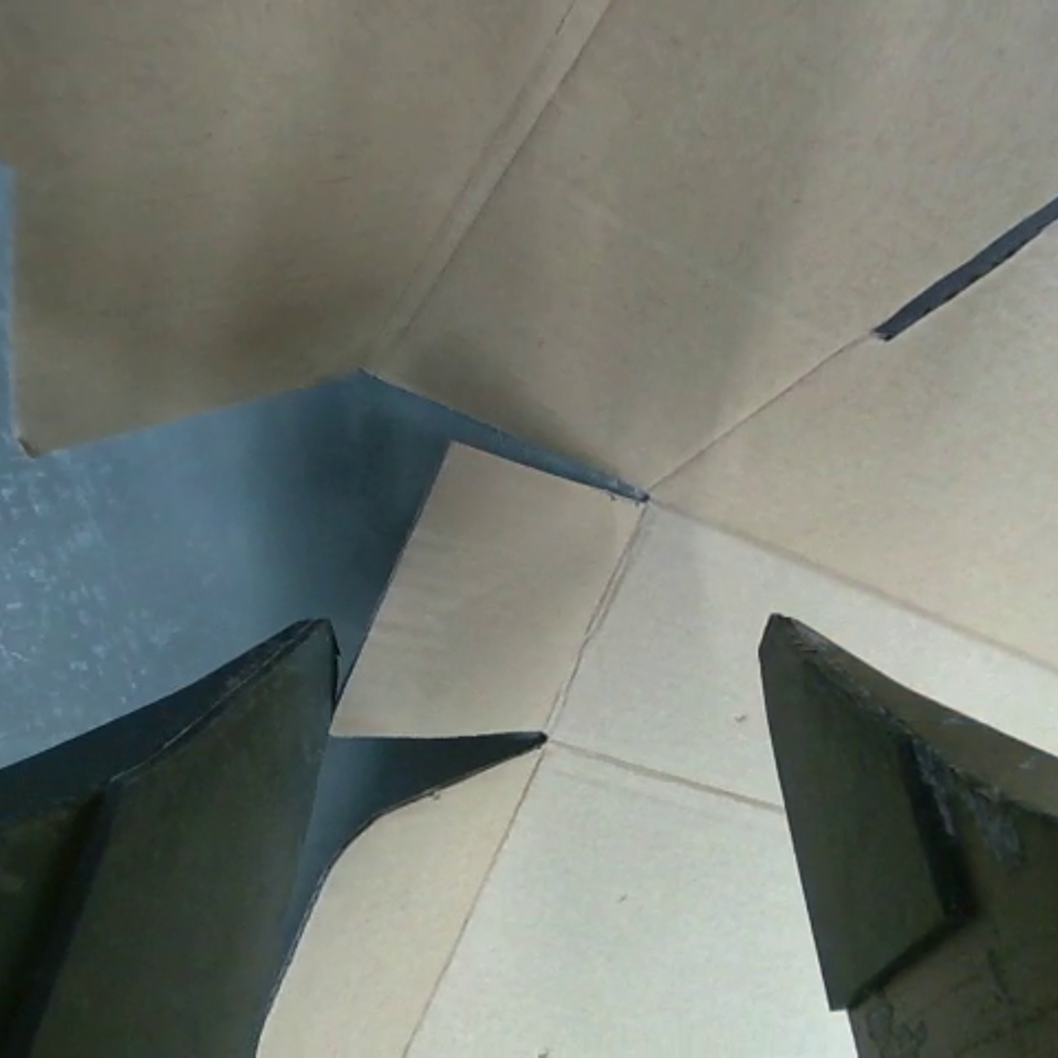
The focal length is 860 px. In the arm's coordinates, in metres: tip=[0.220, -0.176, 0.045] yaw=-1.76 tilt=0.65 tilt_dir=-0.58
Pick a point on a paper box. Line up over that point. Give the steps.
Paper box: pixel (860, 276)
Going straight down, the gripper lands at: (512, 593)
Gap right in the picture: about 0.073 m
Gap up in the picture: about 0.061 m
Picture right, in the arm's axes = (cos(yaw), sin(yaw)) = (cos(-1.76), sin(-1.76)) = (-0.188, -0.982)
Picture up, in the arm's axes = (-sin(yaw), cos(yaw)) = (0.982, -0.188)
Move = gap right * picture right + gap up * picture up = 0.073 * (-0.188, -0.982) + 0.061 * (0.982, -0.188) = (0.046, -0.083) m
New position = tip + move = (0.220, -0.176) + (0.046, -0.083) = (0.266, -0.259) m
Length of the move = sqrt(0.046^2 + (-0.083)^2) = 0.095 m
Lined up before the move (within 0.02 m)? 0.095 >= 0.02, so no
